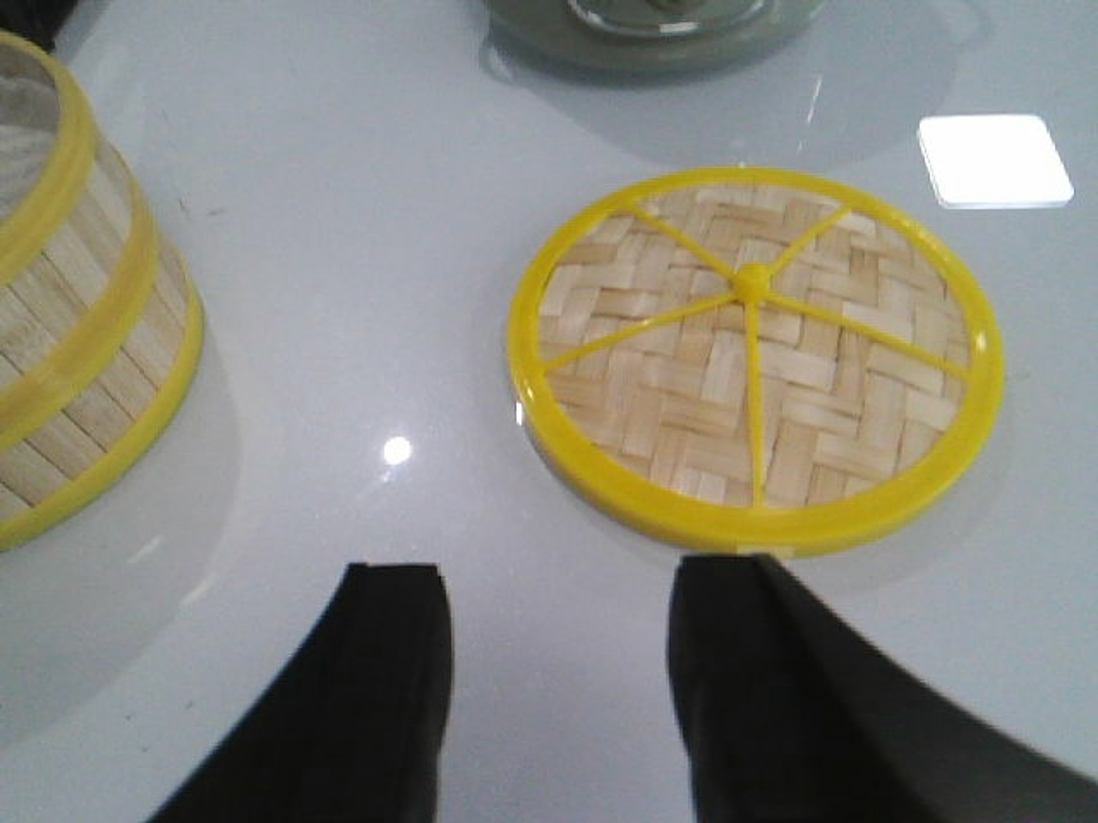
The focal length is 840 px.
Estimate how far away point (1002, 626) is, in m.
0.323
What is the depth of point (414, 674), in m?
0.086
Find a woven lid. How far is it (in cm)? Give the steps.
Pixel: (757, 360)
Edge pixels: (510, 360), (1001, 360)
Size in pixels = 1001 - 510 = 491 px
True size: about 21.2 cm
Depth = focal length * true size / size in pixels = 840 * 21.2 / 491 = 36.3 cm
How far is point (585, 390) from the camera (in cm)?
36.6
